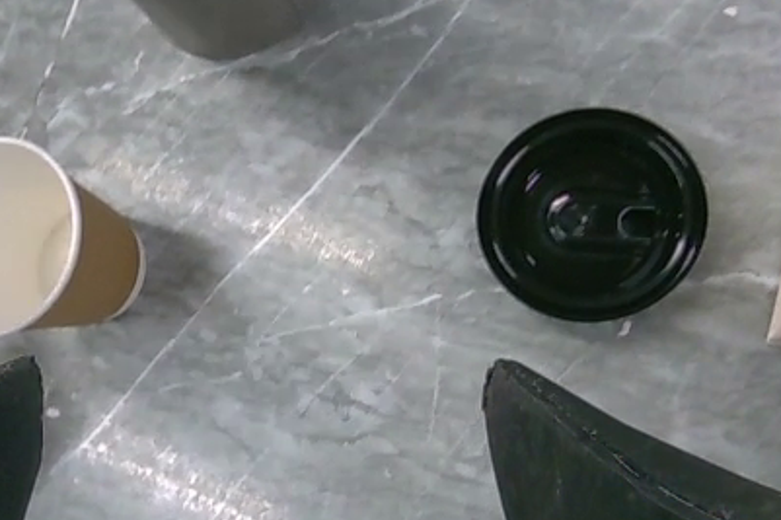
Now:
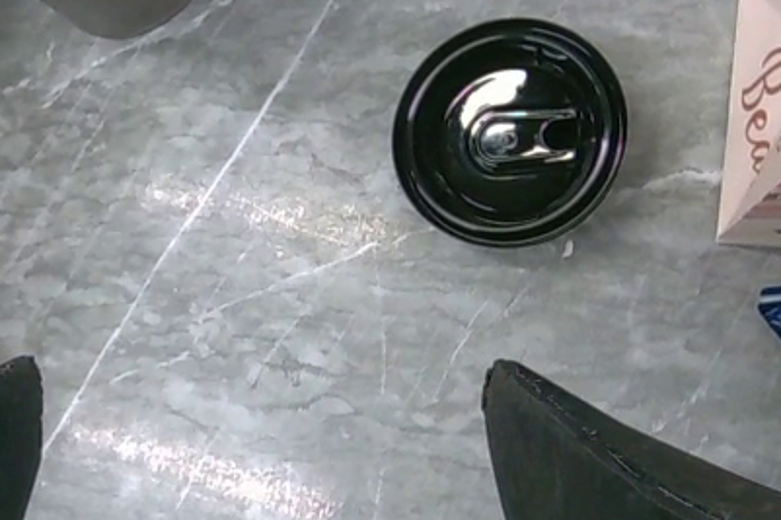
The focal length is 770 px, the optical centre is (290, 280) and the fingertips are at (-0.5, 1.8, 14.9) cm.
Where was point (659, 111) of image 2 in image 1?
[727, 213]
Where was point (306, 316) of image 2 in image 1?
[363, 355]
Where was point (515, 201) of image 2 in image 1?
[583, 278]
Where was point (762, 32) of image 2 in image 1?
out of view
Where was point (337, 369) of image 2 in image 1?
[387, 410]
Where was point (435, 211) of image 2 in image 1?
[507, 274]
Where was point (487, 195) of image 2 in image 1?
[558, 268]
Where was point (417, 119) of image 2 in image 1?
[505, 187]
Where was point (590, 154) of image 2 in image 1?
[660, 246]
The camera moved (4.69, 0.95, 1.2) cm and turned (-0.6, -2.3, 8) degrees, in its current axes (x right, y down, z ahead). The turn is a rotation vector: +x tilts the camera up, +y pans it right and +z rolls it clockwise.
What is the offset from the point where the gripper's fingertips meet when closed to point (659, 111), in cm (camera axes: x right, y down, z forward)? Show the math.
In image 1: (727, 213)
Lens distortion: small
Corrected for the turn = (727, 213) rotated by (0.6, 2.3, -8) degrees = (755, 139)
Disparity in x = 755 - 659 = 96 px
Pixels from centre = 755 - 290 = 465 px
Depth = (focal length * move right - pixels from centre * move ahead) / disparity = (770 * 4.69 - 465 * 1.2) / 96 = (3611.3 - 558) / 96 = 3053.3 / 96 = 31.8 cm
Right of the camera ~ 15.4 cm
Down from the camera ~ -7.0 cm
Offset = (right, down, depth) - fingertips = (15.4, -7.0, 31.8) - (-0.5, 1.8, 14.9) = (15.9, -8.8, 16.9) cm
Between the fingers? no
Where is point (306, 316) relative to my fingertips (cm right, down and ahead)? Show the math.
In image 1: (363, 355)
Lens distortion: small
Corrected for the turn = (363, 355) rotated by (0.6, 2.3, -8) degrees = (403, 334)
Disparity in x = 403 - 306 = 97 px
Pixels from centre = 403 - 290 = 113 px
Depth = (focal length * move right - pixels from centre * move ahead) / disparity = (770 * 4.69 - 113 * 1.2) / 97 = (3611.3 - 135.6) / 97 = 3475.7 / 97 = 35.8 cm
Right of the camera = (x - centre x) * depth / focal length = (306 - 290) * 35.8 / 770 = 0.7 cm
Down from the camera = (y - centre y) * depth / focal length = (316 - 280) * 35.8 / 770 = 1.7 cm
Offset = (right, down, depth) - fingertips = (0.7, 1.7, 35.8) - (-0.5, 1.8, 14.9) = (1.2, -0.1, 20.9) cm
Between the fingers? no
